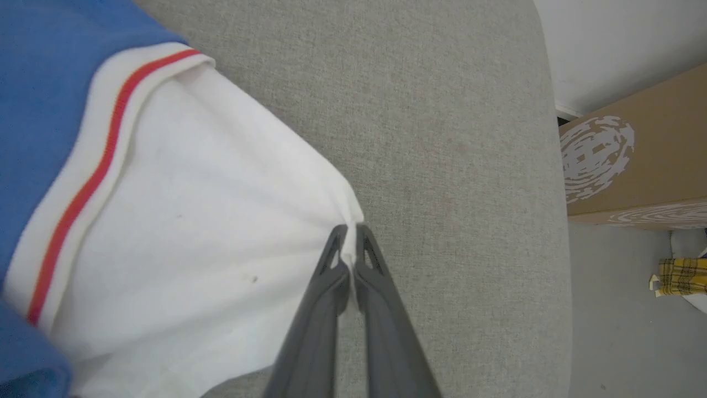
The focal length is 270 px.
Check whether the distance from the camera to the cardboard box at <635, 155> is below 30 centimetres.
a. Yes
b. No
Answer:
b.
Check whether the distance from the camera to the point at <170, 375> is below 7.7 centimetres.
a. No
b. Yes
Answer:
a.
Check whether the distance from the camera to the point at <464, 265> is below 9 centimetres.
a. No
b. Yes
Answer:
a.
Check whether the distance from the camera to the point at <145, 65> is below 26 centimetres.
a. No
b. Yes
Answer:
b.
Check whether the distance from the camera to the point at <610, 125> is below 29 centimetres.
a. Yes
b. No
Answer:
b.
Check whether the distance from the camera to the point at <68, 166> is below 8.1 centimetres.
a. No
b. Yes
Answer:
a.
